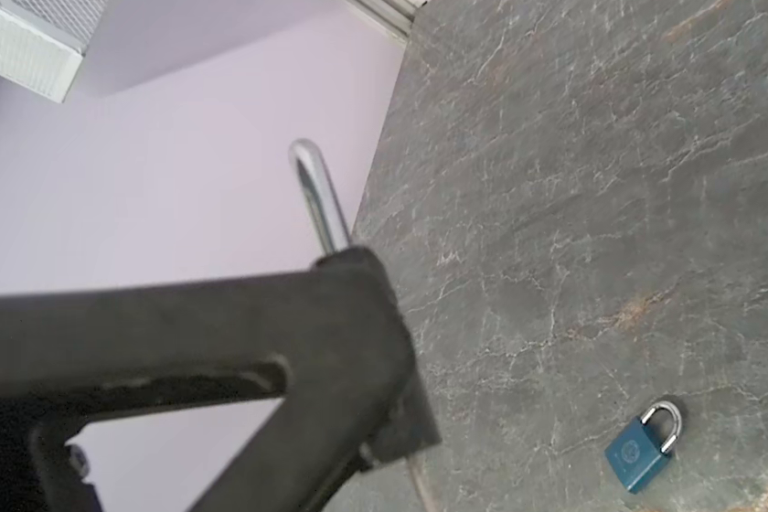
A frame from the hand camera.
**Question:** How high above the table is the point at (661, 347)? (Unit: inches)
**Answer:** 0.0 in.

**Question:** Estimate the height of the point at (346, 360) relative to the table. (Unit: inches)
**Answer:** 8.7 in.

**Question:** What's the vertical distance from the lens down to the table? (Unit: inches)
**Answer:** 10.0 in.

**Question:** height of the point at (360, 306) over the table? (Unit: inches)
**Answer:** 8.7 in.

